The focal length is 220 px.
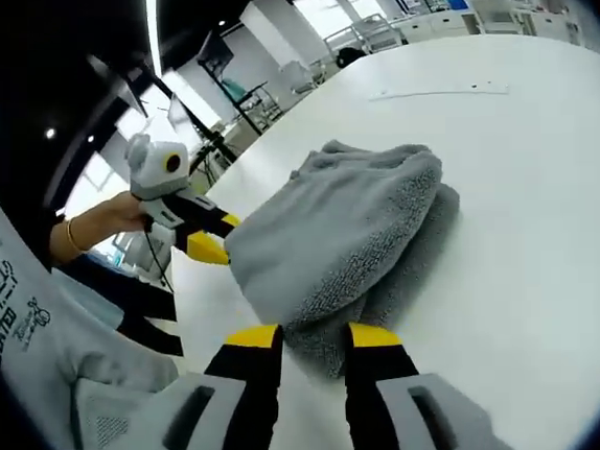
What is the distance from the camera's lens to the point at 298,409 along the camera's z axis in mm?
127

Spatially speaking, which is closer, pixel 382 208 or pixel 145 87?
pixel 382 208

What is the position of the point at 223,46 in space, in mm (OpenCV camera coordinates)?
(-631, -1438, 1260)

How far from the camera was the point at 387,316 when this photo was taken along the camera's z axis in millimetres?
139

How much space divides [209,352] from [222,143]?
0.89 meters

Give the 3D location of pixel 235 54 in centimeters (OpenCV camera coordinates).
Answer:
(-145.0, -375.8, 364.6)

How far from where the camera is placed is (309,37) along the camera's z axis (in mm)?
3216

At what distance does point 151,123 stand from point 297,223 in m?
4.82

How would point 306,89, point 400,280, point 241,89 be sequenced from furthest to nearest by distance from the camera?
point 306,89 > point 241,89 > point 400,280

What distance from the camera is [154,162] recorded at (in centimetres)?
20.7

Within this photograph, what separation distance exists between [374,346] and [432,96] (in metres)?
0.38

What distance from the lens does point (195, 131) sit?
0.69 m

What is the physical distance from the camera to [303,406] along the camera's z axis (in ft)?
0.42

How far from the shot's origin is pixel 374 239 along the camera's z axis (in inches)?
4.63

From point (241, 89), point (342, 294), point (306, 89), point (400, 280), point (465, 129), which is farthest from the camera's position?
point (306, 89)

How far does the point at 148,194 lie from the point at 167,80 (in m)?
5.05

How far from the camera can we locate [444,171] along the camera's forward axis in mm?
180

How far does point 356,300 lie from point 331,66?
3509 millimetres

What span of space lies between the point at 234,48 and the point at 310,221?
5411 mm

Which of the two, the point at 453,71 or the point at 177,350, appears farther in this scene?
the point at 177,350

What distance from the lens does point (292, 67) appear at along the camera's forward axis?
2.85 meters

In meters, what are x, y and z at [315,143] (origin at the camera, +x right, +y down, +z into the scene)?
(0.029, -0.158, 0.408)

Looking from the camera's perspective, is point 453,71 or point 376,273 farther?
point 453,71
